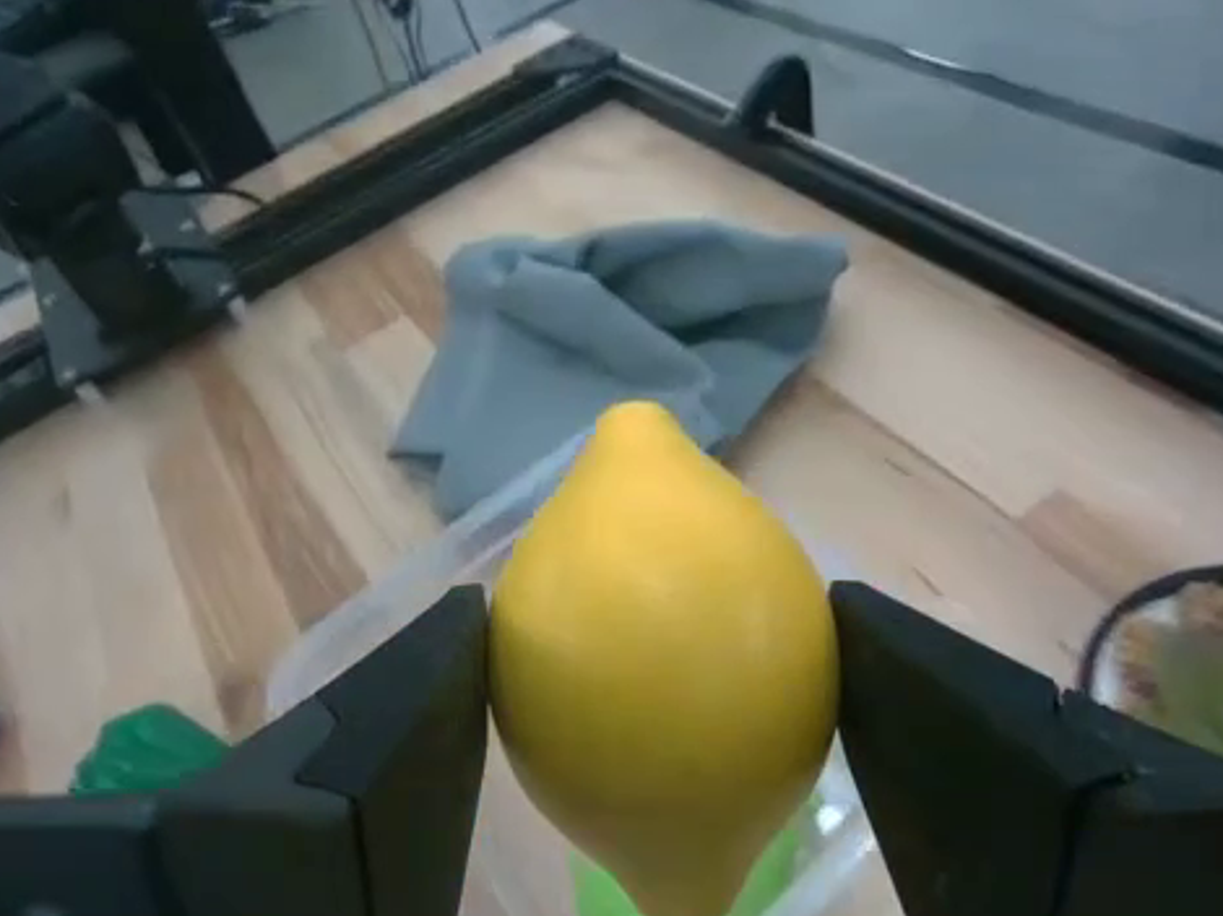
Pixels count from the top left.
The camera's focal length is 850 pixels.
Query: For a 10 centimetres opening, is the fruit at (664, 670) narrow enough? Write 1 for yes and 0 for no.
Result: 1
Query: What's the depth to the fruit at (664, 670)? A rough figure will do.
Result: It's about 9 centimetres away.
